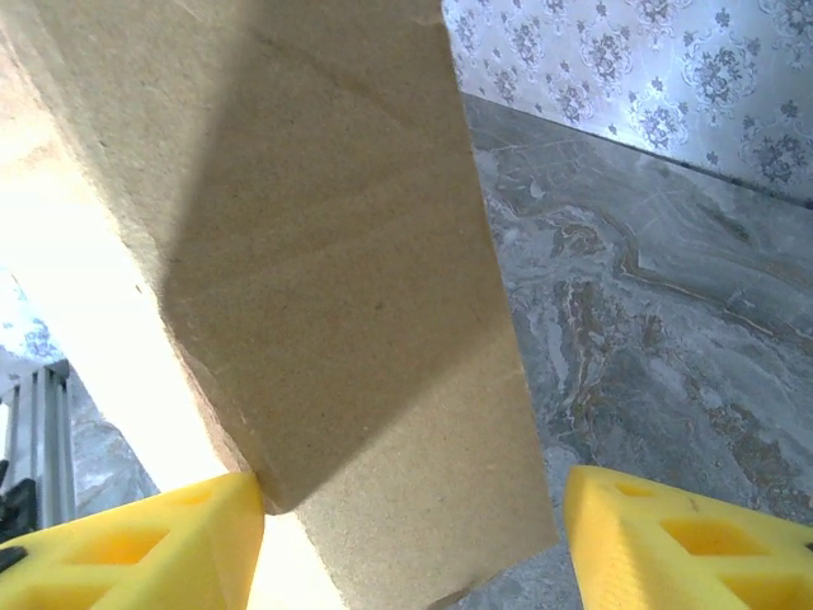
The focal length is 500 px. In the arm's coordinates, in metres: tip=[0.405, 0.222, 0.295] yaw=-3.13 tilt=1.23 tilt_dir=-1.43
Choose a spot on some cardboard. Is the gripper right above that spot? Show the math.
Cardboard: pixel (272, 153)
Going straight down, the gripper lands at: (416, 495)
Gap right in the image: about 0.000 m
Gap up in the image: about 0.025 m
Image right, in the arm's axes = (cos(yaw), sin(yaw)) = (cos(-3.13), sin(-3.13)) = (-1.000, -0.012)
Image up, in the arm's axes = (-sin(yaw), cos(yaw)) = (0.012, -1.000)
Move = gap right * image right + gap up * image up = 0.000 * (-1.000, -0.012) + 0.025 * (0.012, -1.000) = (0.000, -0.025) m
New position = tip + move = (0.405, 0.222) + (0.000, -0.025) = (0.405, 0.197) m
Length of the move = sqrt(0.000^2 + (-0.025)^2) = 0.025 m
Lined up (within 0.02 m)? 0.025 >= 0.02, so no
